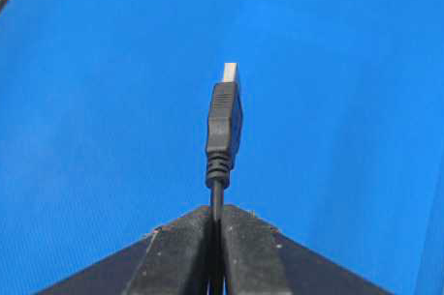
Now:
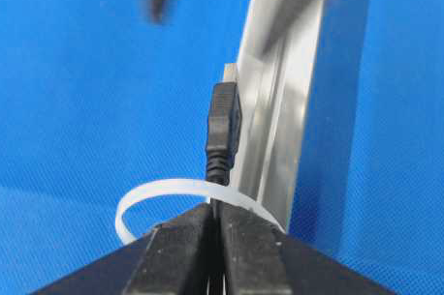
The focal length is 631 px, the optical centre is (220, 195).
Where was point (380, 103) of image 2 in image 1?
out of view
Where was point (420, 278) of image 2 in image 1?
out of view
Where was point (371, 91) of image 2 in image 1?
out of view
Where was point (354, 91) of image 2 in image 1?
out of view
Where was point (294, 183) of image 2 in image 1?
out of view
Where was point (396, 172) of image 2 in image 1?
out of view
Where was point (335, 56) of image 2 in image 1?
out of view
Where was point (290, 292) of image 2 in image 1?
on the gripper
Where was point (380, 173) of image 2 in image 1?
out of view
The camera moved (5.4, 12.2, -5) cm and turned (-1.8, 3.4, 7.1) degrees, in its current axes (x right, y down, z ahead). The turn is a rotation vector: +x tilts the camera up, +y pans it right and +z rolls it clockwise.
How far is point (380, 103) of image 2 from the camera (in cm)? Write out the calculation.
In image 1: out of view, so can't triangulate
Depth by eye ≈ 26.9 cm
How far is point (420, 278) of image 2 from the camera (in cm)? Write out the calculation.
In image 1: out of view, so can't triangulate
Depth by eye ≈ 23.5 cm
